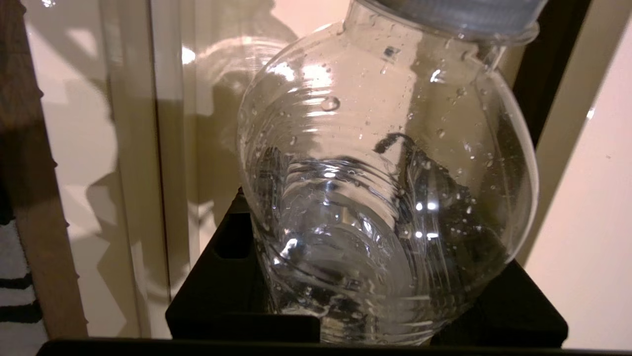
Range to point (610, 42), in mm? 123 mm
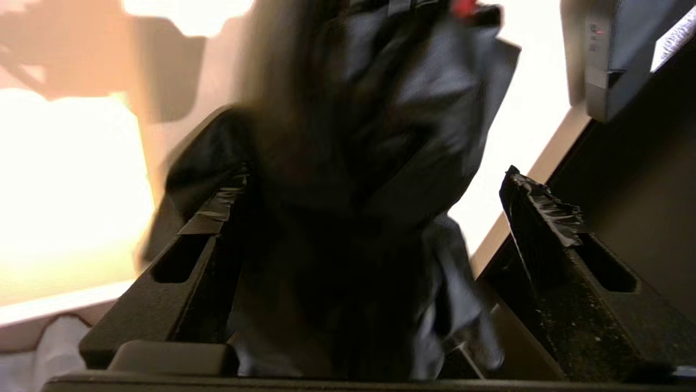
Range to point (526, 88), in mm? 184 mm
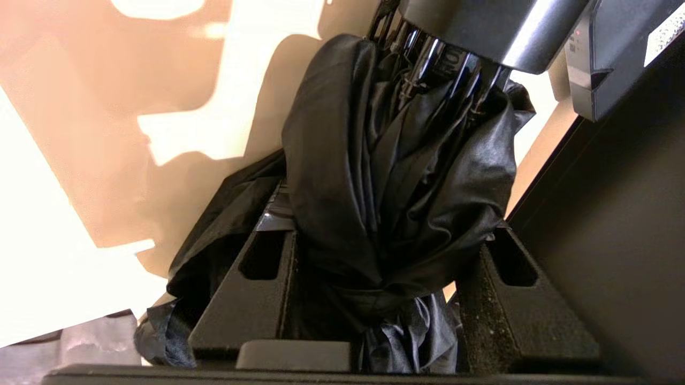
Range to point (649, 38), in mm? 153 mm
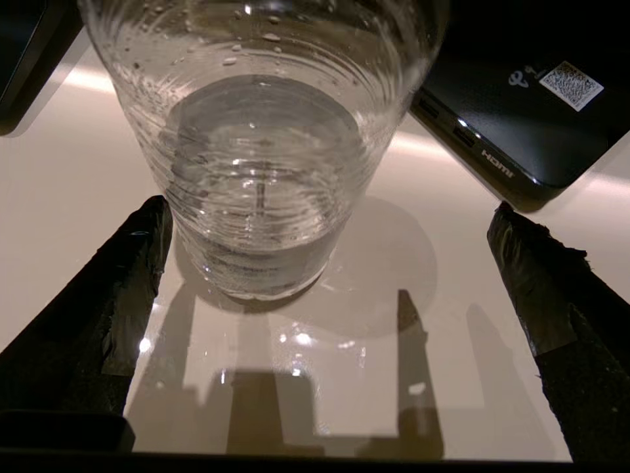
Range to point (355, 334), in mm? 186 mm
